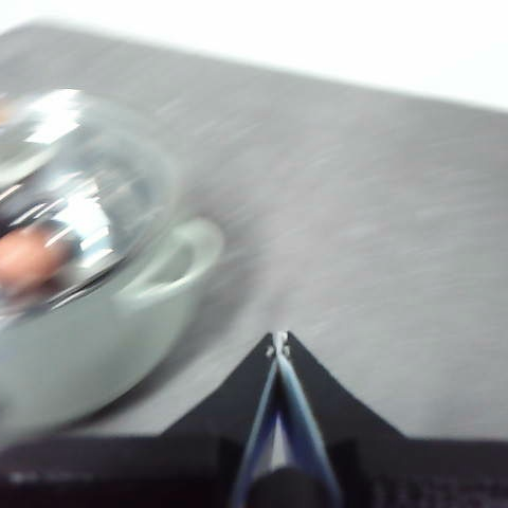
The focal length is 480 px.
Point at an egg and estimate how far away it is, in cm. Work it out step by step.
Position in the image: (20, 261)
Edges: (3, 236), (39, 285)
Span in the image = sqrt((39 - 3)^2 + (285 - 236)^2) = 61 px
Physical span ≈ 4.7 cm
Distance from the camera = focal length * physical span / span in the image = 480 * 4.7 / 61 = 37.0 cm
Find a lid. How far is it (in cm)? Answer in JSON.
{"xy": [55, 185], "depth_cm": 43.3}
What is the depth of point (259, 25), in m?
0.777
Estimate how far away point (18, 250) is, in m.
0.372
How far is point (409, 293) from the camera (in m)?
0.458
